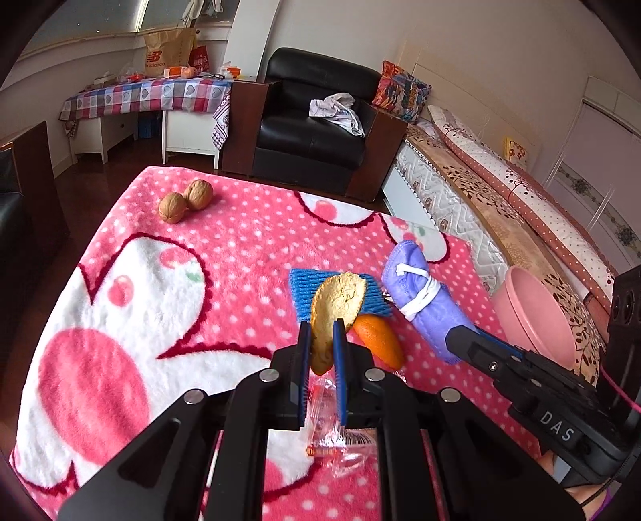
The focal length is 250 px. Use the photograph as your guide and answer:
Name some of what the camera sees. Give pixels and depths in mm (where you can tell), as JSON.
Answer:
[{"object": "cloth", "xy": [417, 297], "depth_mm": 158}, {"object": "clear plastic wrapper", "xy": [341, 433]}, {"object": "blue foam net", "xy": [305, 289]}]

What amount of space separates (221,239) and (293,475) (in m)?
0.219

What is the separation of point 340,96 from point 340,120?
0.201 metres

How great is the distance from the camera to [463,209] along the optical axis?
0.713 meters

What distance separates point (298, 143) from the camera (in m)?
1.101

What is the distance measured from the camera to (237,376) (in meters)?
0.154

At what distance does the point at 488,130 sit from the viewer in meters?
1.504

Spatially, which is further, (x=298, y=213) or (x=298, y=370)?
(x=298, y=213)

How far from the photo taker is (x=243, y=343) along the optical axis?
0.570ft

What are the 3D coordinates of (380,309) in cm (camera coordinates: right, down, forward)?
(5.4, 4.1, 21.8)

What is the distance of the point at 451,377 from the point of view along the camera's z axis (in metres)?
0.199

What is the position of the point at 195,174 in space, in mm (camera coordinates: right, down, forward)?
(-166, -118, 281)

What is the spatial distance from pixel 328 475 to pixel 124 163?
5.749 ft

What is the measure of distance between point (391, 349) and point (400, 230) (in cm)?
19.0

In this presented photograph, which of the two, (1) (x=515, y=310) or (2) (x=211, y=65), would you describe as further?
(2) (x=211, y=65)

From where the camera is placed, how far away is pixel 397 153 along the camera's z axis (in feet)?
3.983

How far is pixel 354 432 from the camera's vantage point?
126 millimetres

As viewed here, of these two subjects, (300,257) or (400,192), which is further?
(400,192)
